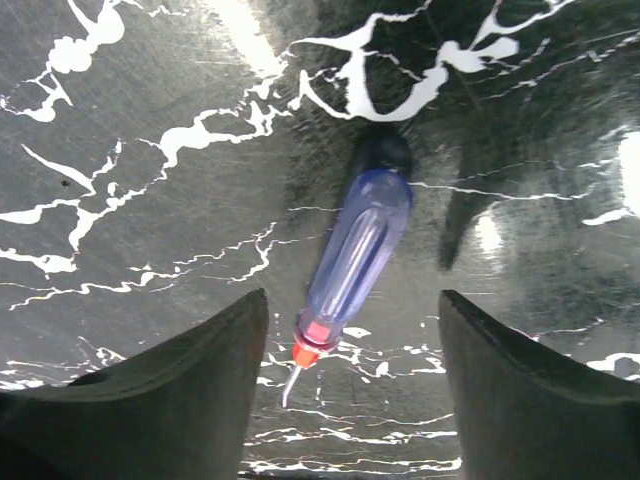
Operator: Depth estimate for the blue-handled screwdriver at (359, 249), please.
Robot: 13.0 cm
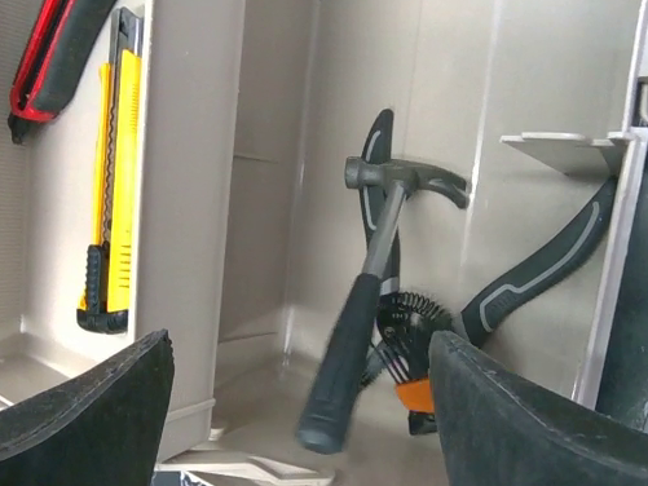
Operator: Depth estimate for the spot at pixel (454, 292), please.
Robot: 29.7 cm
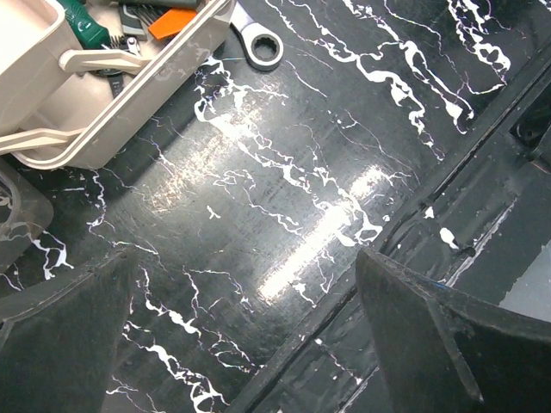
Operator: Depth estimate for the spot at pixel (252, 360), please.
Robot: 34.2 cm
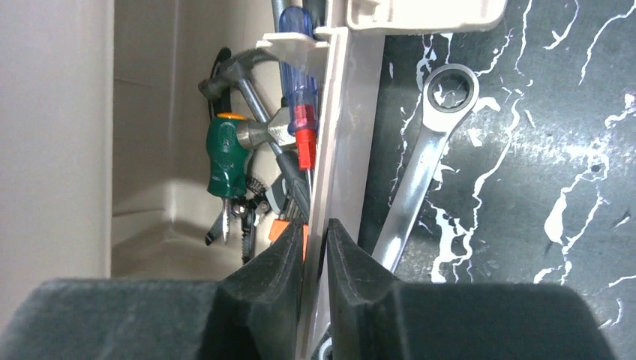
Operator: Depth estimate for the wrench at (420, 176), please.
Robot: 20.8 cm
